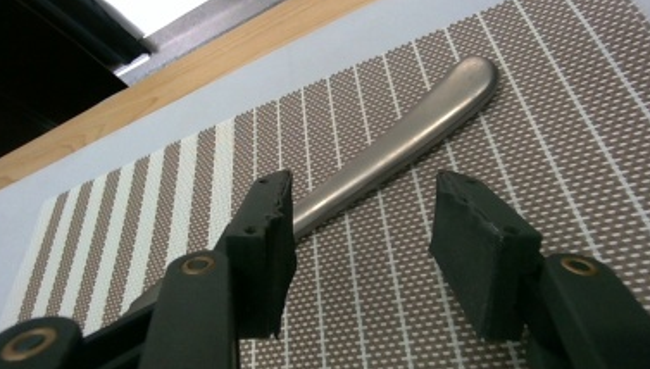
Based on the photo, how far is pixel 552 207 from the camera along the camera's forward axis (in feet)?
0.33

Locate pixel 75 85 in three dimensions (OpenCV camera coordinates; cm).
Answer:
(-83.8, -33.3, 125.7)

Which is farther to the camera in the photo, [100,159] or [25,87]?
[25,87]

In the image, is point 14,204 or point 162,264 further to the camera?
point 14,204

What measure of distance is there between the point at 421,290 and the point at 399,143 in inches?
1.94

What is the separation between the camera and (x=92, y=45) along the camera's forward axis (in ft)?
5.54

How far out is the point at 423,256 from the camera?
4.33 inches

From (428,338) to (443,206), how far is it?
0.04 m

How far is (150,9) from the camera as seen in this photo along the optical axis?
5.317ft

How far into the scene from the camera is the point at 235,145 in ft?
0.56

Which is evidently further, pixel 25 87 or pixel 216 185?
pixel 25 87

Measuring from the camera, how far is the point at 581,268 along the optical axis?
6.2cm

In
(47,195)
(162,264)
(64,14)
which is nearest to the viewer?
(162,264)

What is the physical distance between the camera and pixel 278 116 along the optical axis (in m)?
0.17

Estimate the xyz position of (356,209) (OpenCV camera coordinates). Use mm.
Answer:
(11, 8, 127)

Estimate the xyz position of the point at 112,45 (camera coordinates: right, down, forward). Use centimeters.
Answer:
(-97.5, -64.0, 171.9)

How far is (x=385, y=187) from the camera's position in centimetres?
12.6

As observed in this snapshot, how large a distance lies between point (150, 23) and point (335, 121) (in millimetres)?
1853

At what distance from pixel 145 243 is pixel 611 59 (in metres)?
0.19

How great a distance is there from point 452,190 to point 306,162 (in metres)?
0.07

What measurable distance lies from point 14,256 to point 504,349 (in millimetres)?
265

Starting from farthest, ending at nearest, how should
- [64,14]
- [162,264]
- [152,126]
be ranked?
[64,14] > [152,126] > [162,264]

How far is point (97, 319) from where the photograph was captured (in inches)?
6.47
